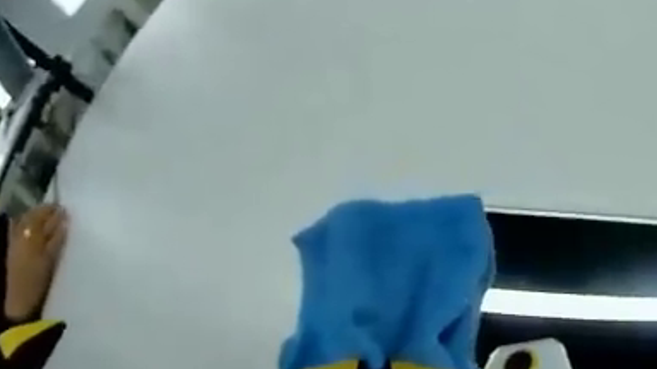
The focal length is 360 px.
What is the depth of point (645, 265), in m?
0.105
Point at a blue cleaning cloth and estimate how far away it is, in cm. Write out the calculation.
Pixel: (396, 270)
Edge pixels: (303, 280), (482, 295)
Apparent size = √((482 − 303)² + (295 − 280)²) = 180 px
Real size ≈ 6.1 cm
Distance from the camera = focal length × real size ÷ apparent size = 360 × 6.1 ÷ 180 = 12.2 cm
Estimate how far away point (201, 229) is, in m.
0.225
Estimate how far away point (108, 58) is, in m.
3.425
